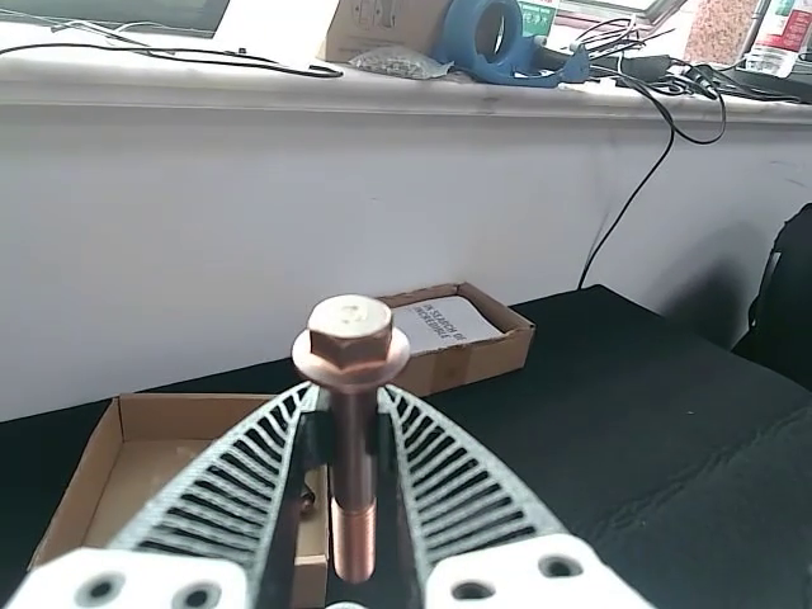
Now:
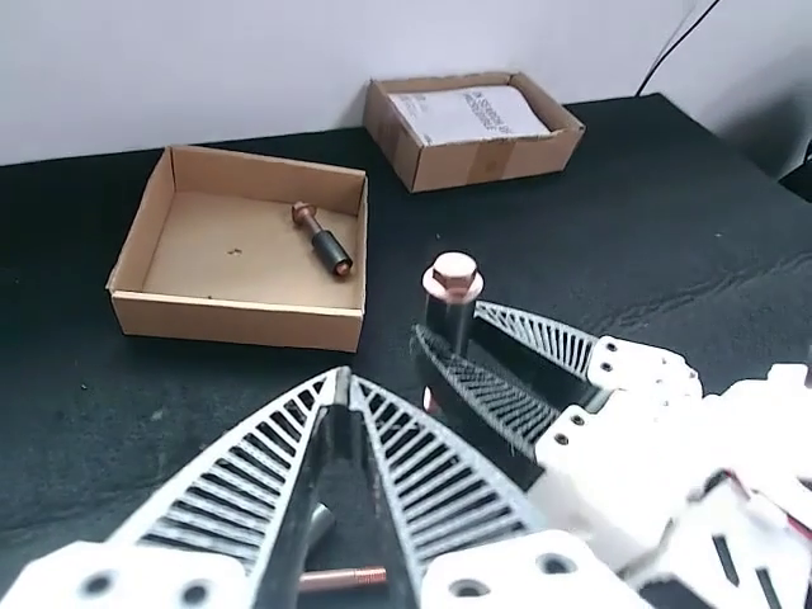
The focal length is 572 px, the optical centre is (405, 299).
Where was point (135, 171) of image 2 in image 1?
[85, 426]
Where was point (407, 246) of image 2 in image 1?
hidden
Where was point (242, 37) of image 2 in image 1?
[197, 284]
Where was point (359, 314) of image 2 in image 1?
[323, 559]
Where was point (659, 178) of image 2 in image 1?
[617, 362]
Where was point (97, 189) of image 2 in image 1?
[42, 450]
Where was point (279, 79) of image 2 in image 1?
[235, 317]
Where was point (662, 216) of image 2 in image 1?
[630, 400]
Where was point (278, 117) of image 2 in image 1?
[235, 352]
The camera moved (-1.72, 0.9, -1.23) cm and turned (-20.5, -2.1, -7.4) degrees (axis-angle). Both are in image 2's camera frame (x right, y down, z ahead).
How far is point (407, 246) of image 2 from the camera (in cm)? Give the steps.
In image 1: hidden, so can't triangulate
Estimated depth ≈ 55.3 cm
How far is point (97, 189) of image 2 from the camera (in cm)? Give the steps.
In image 1: (42, 450)
Lens distortion: small
With the camera's turn undone = (42, 450) rotated by (20.5, 2.1, 7.4) degrees = (73, 197)
Shift in x = 73 - 97 = -24 px
Pixels from centre = 73 - 405 = -332 px
Depth = (focal length × move right - pixels from centre × move ahead) / shift = (572 × (-1.72) - (-332) × (-1.23)) / (-24) = (-983.84 - 408.36) / (-24) = -1392.2 / (-24) = 58.0 cm
